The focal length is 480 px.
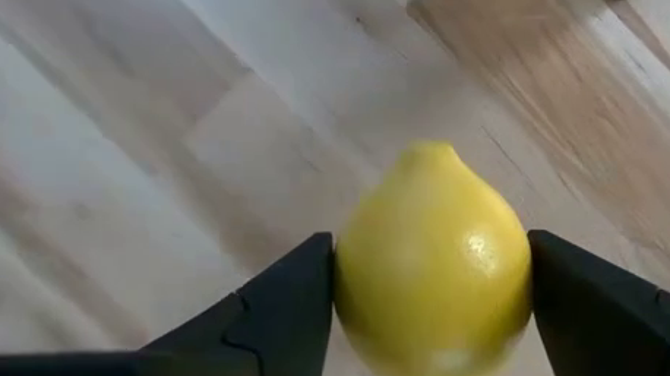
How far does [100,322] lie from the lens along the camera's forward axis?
15.5 cm

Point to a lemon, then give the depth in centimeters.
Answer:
(430,275), 9.1 centimeters

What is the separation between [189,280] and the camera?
151 millimetres

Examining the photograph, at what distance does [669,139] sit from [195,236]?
5.74 inches

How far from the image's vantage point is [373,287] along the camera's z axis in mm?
96

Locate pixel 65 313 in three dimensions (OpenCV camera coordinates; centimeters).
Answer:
(-8.1, 3.8, 15.6)

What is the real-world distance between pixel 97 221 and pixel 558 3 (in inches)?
5.99

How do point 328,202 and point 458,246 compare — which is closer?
point 458,246

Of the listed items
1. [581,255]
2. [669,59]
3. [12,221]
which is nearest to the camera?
[581,255]

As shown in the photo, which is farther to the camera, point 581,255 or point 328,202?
point 328,202

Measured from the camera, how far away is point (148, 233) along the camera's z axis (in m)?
0.151

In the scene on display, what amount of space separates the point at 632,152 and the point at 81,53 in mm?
167

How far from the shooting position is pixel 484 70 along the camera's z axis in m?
0.136

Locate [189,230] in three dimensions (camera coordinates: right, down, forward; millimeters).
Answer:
(-43, 13, 149)

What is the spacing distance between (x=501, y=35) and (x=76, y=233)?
14.0 cm

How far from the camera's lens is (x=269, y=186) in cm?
14.5

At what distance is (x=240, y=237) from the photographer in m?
0.148

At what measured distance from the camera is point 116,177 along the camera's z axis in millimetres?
150
